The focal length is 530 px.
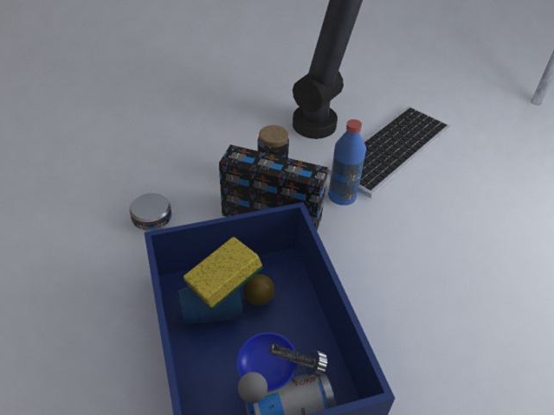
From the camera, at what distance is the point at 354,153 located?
1071mm

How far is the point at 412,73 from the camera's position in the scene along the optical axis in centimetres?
157.0

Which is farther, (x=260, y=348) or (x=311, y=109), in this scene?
(x=311, y=109)

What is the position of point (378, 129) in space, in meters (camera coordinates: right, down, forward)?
(0.259, -0.200, 1.350)

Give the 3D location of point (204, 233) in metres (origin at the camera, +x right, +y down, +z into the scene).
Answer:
(-0.133, 0.047, 0.969)

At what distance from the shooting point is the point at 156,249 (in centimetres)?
96.2

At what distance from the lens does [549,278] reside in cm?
104.7

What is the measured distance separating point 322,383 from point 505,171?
75.7 cm

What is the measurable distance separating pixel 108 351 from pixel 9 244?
34.6 centimetres

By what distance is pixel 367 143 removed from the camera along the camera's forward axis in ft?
4.27

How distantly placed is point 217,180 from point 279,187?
0.788ft

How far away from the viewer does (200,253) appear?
1.01 metres

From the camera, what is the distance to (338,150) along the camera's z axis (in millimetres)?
1082

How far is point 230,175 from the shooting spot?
1.04m

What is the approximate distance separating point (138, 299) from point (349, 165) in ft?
1.62

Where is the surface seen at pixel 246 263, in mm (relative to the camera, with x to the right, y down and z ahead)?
(-51, 92, 874)

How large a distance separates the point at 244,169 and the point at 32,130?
644mm

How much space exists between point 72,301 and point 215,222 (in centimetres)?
30.4

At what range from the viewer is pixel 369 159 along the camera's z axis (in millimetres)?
1260
